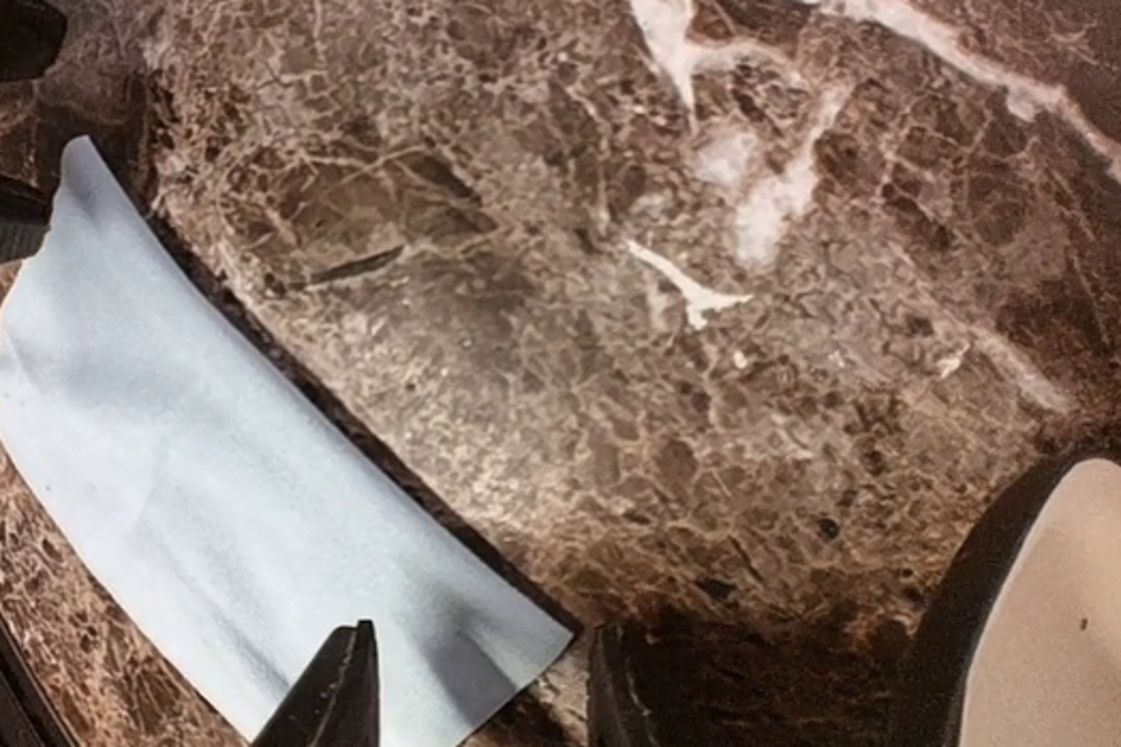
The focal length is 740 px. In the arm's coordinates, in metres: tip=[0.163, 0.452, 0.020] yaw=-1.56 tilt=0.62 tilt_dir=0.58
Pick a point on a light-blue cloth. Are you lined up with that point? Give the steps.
Light-blue cloth: at (236, 525)
Going straight down, the gripper lands at: (503, 636)
Gap right in the image: about -0.050 m
Gap up in the image: about 0.012 m
Image right, in the arm's axes = (cos(yaw), sin(yaw)) = (cos(-1.56), sin(-1.56)) = (0.011, -1.000)
Image up, in the arm's axes = (-sin(yaw), cos(yaw)) = (1.000, 0.011)
Move = gap right * image right + gap up * image up = -0.050 * (0.011, -1.000) + 0.012 * (1.000, 0.011) = (0.011, 0.050) m
Target = tip + move = (0.163, 0.452) + (0.011, 0.050) = (0.174, 0.502) m
Distance to move = sqrt(0.011^2 + 0.050^2) = 0.051 m
Lined up (within 0.02 m)? 0.051 >= 0.02, so no
